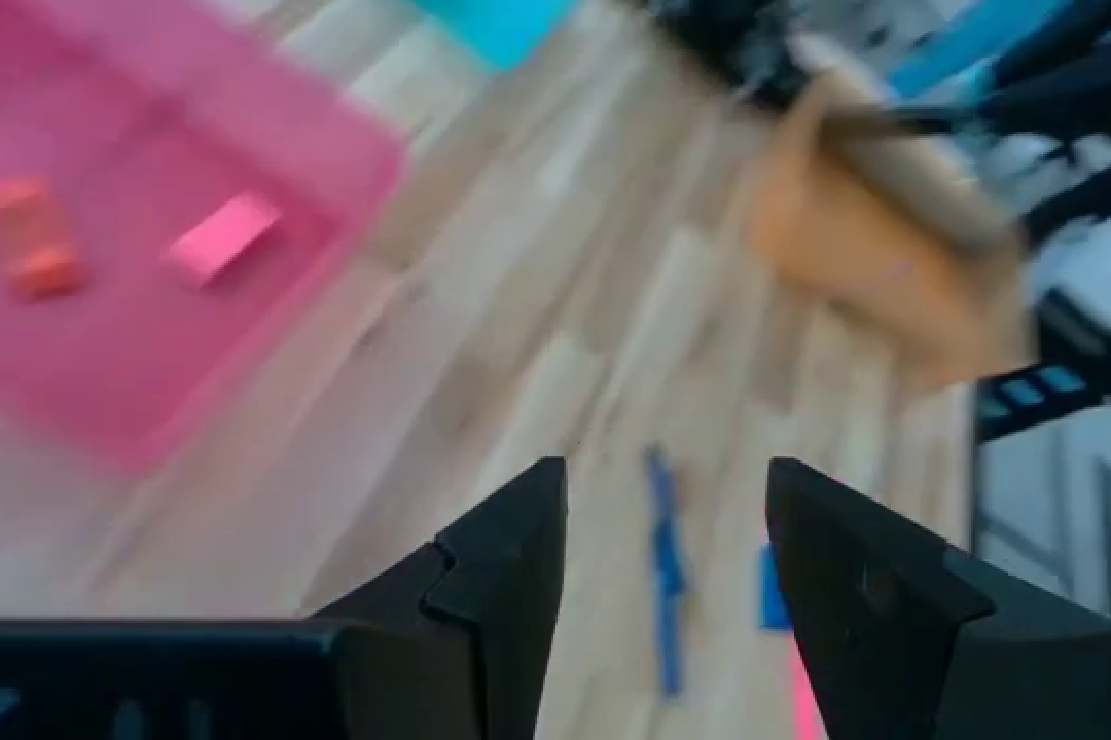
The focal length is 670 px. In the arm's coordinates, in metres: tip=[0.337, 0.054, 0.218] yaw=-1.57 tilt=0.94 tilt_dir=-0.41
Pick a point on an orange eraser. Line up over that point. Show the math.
Orange eraser: pixel (40, 260)
Spot straight below the gripper: (384, 639)
Gap right in the picture ≈ -0.167 m
Gap up in the picture ≈ 0.137 m
Picture right, in the arm's axes = (cos(yaw), sin(yaw)) = (cos(-1.57), sin(-1.57)) = (0.001, -1.000)
Picture up, in the arm's axes = (-sin(yaw), cos(yaw)) = (1.000, 0.001)
Move = gap right × picture right + gap up × picture up = -0.167 × (0.001, -1.000) + 0.137 × (1.000, 0.001) = (0.137, 0.167) m
Goal = tip + move = (0.337, 0.054) + (0.137, 0.167) = (0.474, 0.221) m
Length of the move = √(0.137² + 0.167²) = 0.216 m
Lined up to begin with (within 0.02 m)? 0.216 ≥ 0.02, so no
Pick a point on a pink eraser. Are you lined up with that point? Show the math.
Pink eraser: pixel (208, 247)
Spot straight below the gripper: (384, 639)
Gap right in the picture ≈ -0.112 m
Gap up in the picture ≈ 0.166 m
Picture right, in the arm's axes = (cos(yaw), sin(yaw)) = (cos(-1.57), sin(-1.57)) = (0.001, -1.000)
Picture up, in the arm's axes = (-sin(yaw), cos(yaw)) = (1.000, 0.001)
Move = gap right × picture right + gap up × picture up = -0.112 × (0.001, -1.000) + 0.166 × (1.000, 0.001) = (0.166, 0.112) m
Goal = tip + move = (0.337, 0.054) + (0.166, 0.112) = (0.503, 0.166) m
Length of the move = √(0.166² + 0.112²) = 0.200 m
Lined up (within 0.02 m)? 0.200 ≥ 0.02, so no
